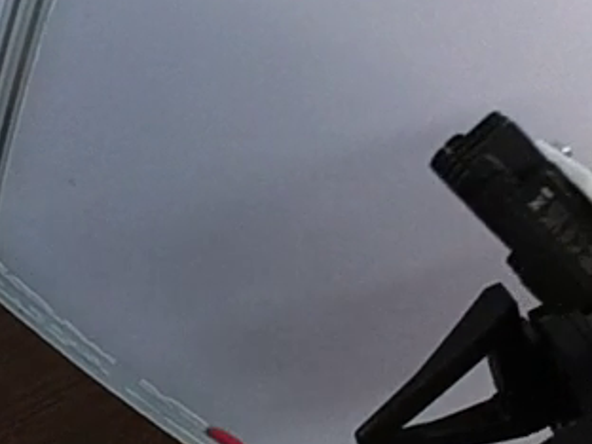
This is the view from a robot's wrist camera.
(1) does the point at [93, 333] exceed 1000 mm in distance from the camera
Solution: Nope
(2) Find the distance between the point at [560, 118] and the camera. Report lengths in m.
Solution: Approx. 0.385 m
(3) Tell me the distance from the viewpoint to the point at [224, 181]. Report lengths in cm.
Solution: Approx. 48.6 cm
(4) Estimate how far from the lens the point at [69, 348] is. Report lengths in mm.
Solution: Approx. 516 mm
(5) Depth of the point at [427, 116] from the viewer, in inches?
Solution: Approx. 16.5 in
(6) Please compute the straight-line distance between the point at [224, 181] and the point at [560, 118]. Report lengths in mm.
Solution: Approx. 249 mm
